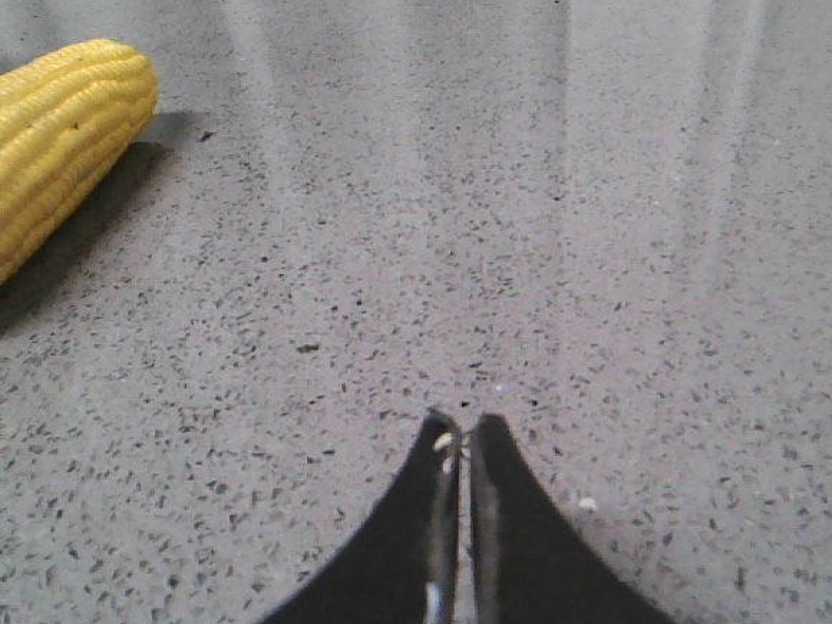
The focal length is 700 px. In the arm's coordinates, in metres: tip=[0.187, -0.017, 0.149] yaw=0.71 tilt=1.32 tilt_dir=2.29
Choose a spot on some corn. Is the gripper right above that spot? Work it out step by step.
Corn: at (75, 105)
Going straight down, the gripper lands at: (482, 590)
Error right in the image ≈ -0.135 m
Error up in the image ≈ 0.166 m
Image right, in the arm's axes = (cos(yaw), sin(yaw)) = (cos(0.71), sin(0.71)) = (0.758, 0.652)
Image up, in the arm's axes = (-sin(yaw), cos(yaw)) = (-0.652, 0.758)
Move = error right * image right + error up * image up = -0.135 * (0.758, 0.652) + 0.166 * (-0.652, 0.758) = (-0.211, 0.038) m
Target = tip + move = (0.187, -0.017) + (-0.211, 0.038) = (-0.024, 0.021) m
Distance to move = sqrt((-0.211)^2 + 0.038^2) = 0.214 m
Lined up (within 0.02 m)? 0.214 >= 0.02, so no
